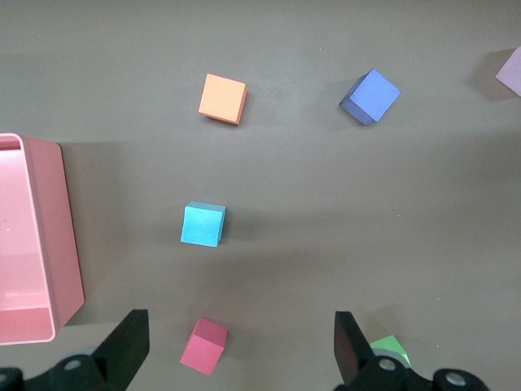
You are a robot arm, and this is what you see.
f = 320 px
Q: Along the hand's up/down axis, how far is the blue block located at (x=373, y=94) from the gripper's pointing line, in m? Answer in a sentence.
A: I'd say 0.196 m up.
Q: Along the approach direction, how far must the gripper still advance to reach the blue block located at (x=373, y=94), in m? Tell me briefly.
A: 0.341 m forward.
Q: The blue block located at (x=373, y=94): left or right of the hand? Tell me briefly.
A: Should be right.
